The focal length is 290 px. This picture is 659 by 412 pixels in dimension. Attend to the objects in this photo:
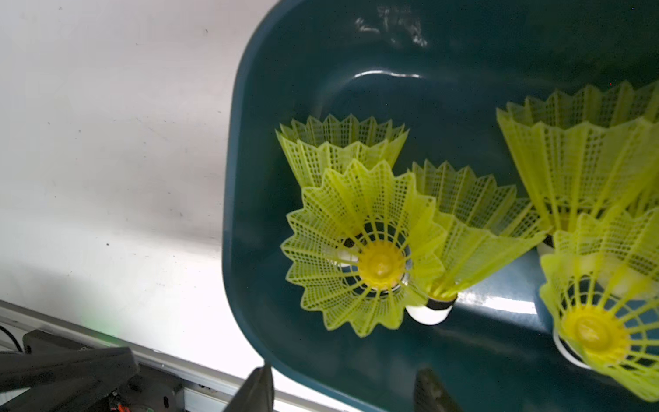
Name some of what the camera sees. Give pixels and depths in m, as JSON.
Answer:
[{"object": "rail-side wall", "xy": [334, 383], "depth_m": 0.137}]

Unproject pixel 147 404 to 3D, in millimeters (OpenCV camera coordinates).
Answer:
(-160, 163, 255)

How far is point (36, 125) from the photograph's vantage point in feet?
0.857

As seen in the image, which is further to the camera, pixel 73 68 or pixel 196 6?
pixel 73 68

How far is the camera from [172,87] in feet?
0.700

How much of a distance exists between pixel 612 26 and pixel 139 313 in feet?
1.104

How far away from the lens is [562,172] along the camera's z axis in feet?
0.386

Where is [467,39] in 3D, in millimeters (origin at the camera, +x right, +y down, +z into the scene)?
(61, -68, 131)

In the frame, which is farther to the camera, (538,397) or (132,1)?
(132,1)

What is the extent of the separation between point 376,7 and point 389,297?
0.382 ft

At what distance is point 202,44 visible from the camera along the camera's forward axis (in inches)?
7.95

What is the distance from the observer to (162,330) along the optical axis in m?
0.249

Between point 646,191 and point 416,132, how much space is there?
0.320ft

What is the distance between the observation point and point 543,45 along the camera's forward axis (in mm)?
123

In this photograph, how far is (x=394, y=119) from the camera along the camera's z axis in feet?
0.556

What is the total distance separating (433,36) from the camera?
0.134 meters

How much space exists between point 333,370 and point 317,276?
0.045 metres

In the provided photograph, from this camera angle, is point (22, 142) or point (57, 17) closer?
point (57, 17)
